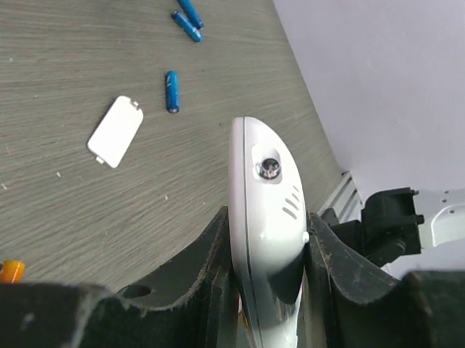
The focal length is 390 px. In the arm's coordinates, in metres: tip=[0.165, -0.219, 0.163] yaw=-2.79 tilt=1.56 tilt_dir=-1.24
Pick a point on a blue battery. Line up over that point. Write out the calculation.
Blue battery: at (185, 1)
Spot straight below the gripper: (36, 294)
Offset right in the image: about 0.030 m
Offset up in the image: about 0.349 m
Image right, in the arm's axes = (cos(yaw), sin(yaw)) = (cos(-2.79), sin(-2.79)) = (-0.939, -0.344)
Image up, in the arm's axes = (-sin(yaw), cos(yaw)) = (0.344, -0.939)
Move = offset right * image right + offset up * image up = 0.030 * (-0.939, -0.344) + 0.349 * (0.344, -0.939) = (0.092, -0.338) m
Target = tip + move = (0.165, -0.219) + (0.092, -0.338) = (0.257, -0.557) m
Distance to move = sqrt(0.092^2 + (-0.338)^2) = 0.350 m
Already lined up (within 0.02 m)? 0.350 >= 0.02, so no
